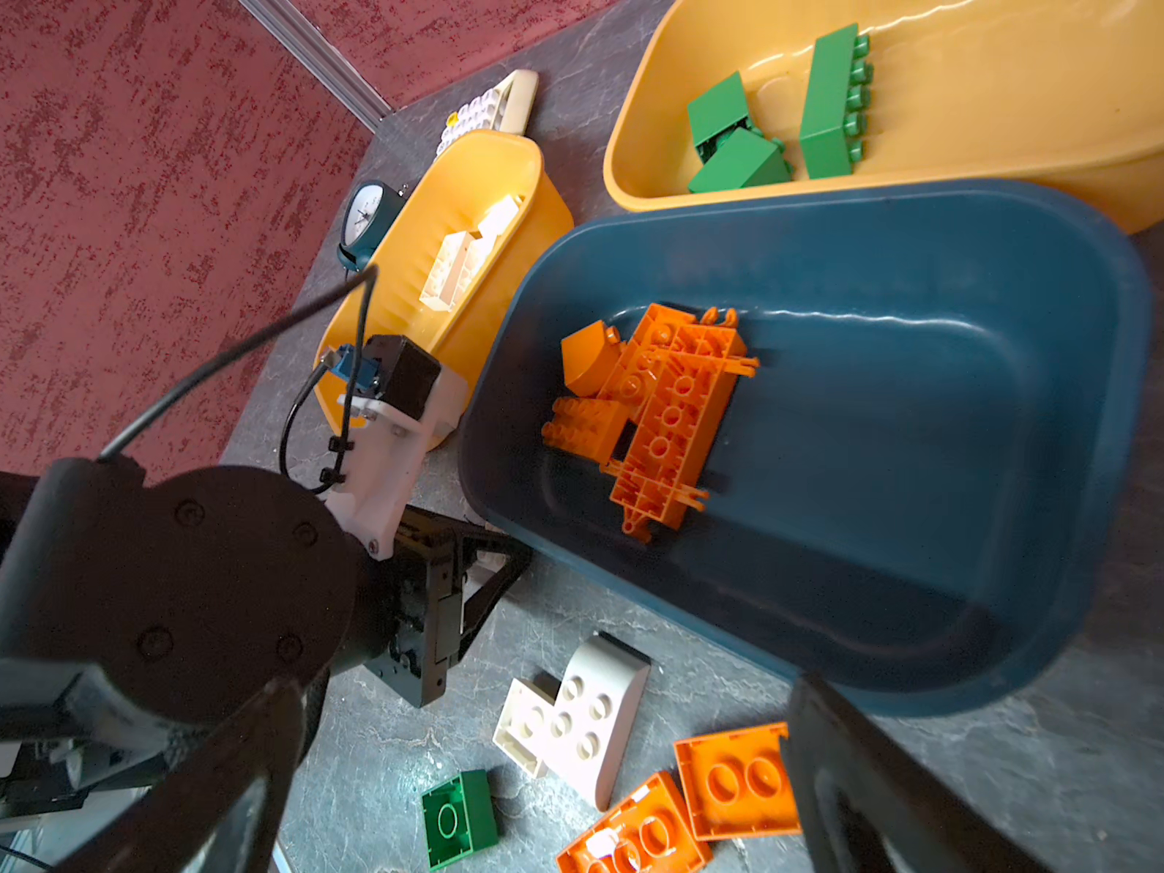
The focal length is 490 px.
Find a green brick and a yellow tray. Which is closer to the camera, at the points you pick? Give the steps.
Green brick: pixel (839, 80), depth ≈ 24.3 cm
Yellow tray: pixel (1093, 96), depth ≈ 20.3 cm
Compare the depths: 20.3 < 24.3
Answer: yellow tray
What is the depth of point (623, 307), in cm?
31.2
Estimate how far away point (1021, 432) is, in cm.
17.9
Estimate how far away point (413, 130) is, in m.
0.68
